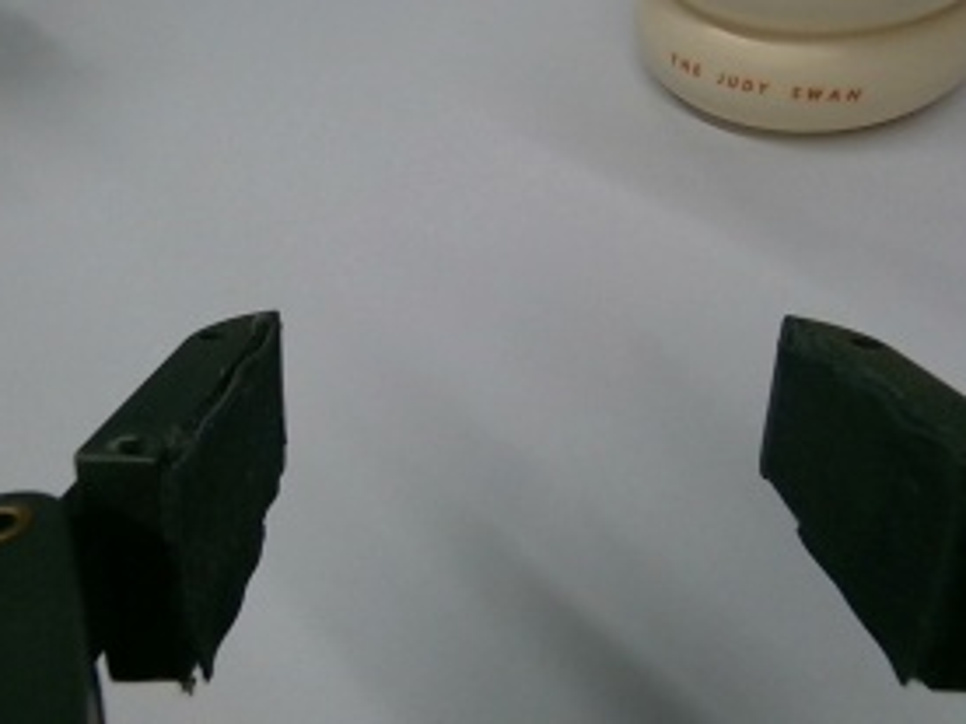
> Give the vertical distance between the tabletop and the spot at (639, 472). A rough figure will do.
Its height is 0 inches.
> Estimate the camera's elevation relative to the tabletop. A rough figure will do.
It's 6 inches up.
